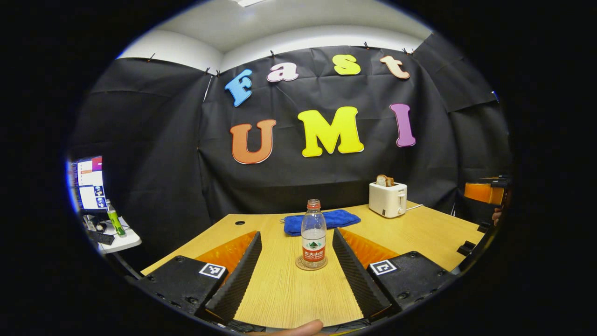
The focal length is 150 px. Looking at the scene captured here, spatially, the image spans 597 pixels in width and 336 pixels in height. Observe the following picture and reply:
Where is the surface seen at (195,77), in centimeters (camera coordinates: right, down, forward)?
(-79.5, -81.0, 71.0)

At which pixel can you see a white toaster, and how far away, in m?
(387, 199), 0.538 m

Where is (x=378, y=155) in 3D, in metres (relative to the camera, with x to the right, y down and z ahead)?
(0.435, -0.089, 0.705)

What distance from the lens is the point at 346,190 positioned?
0.752m

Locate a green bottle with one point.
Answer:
(114, 220)

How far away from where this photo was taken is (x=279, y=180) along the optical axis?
0.770 metres

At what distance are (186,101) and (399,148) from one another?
1386 millimetres

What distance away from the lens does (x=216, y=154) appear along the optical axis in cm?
79.8

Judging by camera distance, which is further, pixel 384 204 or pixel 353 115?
pixel 353 115

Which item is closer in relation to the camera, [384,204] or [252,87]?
[384,204]

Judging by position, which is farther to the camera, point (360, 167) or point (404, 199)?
point (360, 167)

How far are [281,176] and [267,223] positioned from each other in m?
0.286

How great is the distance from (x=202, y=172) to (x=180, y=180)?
162 millimetres

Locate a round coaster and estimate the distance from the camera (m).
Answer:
[311, 266], 0.297 m

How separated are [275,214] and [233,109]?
2.585 ft

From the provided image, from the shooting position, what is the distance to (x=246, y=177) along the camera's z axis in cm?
78.9

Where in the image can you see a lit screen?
(88, 182)

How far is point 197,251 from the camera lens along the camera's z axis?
1.146ft

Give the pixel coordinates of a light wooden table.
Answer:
(280, 289)

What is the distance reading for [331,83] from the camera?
0.746 m

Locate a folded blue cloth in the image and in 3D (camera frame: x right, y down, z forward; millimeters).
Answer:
[339, 218], at (174, 233, 574)

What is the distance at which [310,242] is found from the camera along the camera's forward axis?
298 mm

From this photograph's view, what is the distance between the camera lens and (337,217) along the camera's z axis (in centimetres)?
58.7
